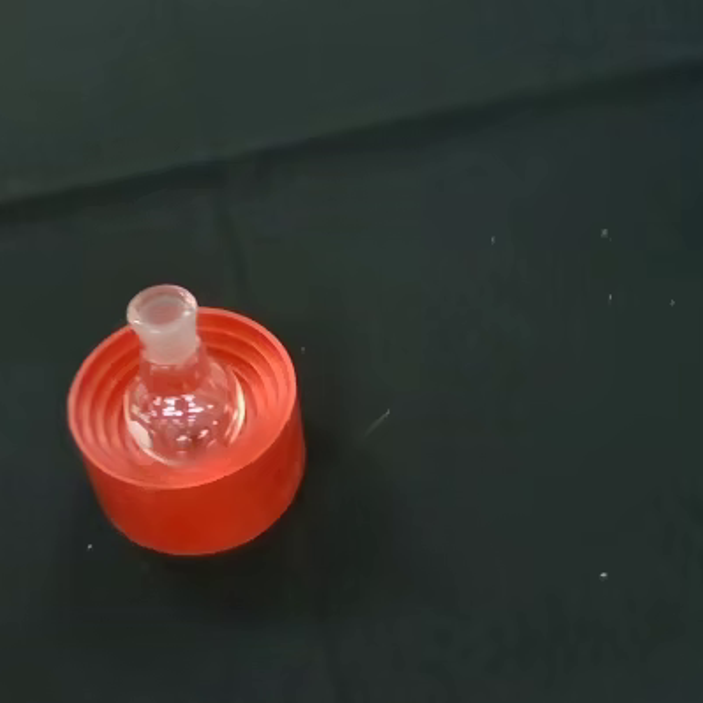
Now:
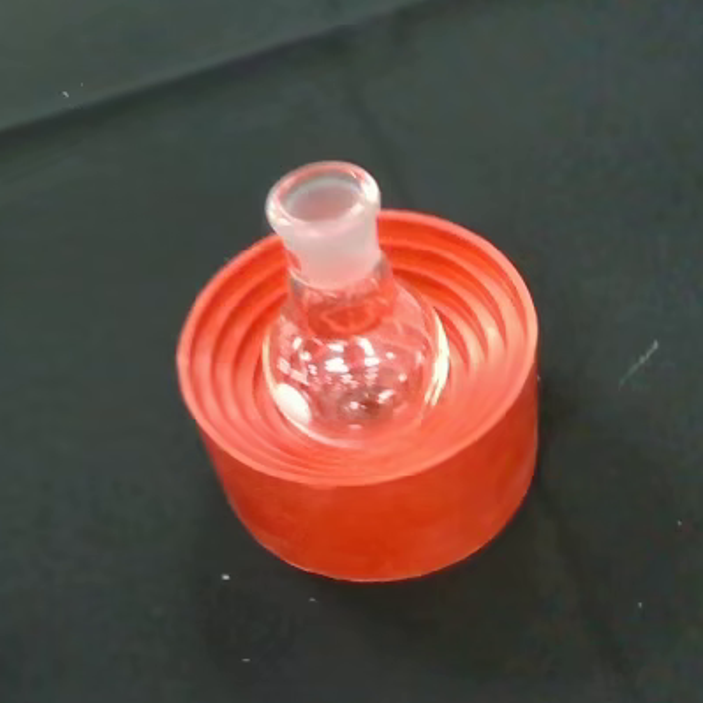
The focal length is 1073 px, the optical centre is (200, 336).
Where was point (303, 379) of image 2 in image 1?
[147, 420]
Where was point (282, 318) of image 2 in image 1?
[138, 378]
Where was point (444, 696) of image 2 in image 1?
[219, 627]
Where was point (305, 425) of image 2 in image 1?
[149, 450]
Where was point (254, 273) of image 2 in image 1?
[122, 347]
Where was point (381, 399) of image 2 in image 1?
[201, 435]
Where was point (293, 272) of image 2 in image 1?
[143, 352]
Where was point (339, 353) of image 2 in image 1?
[171, 404]
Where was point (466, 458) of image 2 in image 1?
[241, 477]
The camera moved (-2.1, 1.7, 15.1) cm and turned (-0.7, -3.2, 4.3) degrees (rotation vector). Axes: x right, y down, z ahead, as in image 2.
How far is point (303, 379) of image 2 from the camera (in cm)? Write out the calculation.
Same point in image 1: (147, 420)
Lens distortion: small
Corrected for the turn = (147, 420) rotated by (0.7, 3.2, -4.3) degrees = (213, 408)
Disparity in x = 213 - 303 = -90 px
Pixels from centre = 213 - 200 = 13 px
Depth = (focal length · move right - pixels from centre · move ahead) / disparity = (1073 · (-2.1) - 13 · 15.1) / (-90) = (-2253.3 - 196.3) / (-90) = -2449.6 / (-90) = 27.2 cm
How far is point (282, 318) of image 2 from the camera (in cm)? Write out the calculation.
Same point in image 1: (138, 378)
Lens distortion: small
Corrected for the turn = (138, 378) rotated by (0.7, 3.2, -4.3) degrees = (201, 367)
Disparity in x = 201 - 282 = -81 px
Pixels from centre = 201 - 200 = 1 px
Depth = (focal length · move right - pixels from centre · move ahead) / disparity = (1073 · (-2.1) - 1 · 15.1) / (-81) = (-2253.3 - 15.1) / (-81) = -2268.4 / (-81) = 28.0 cm
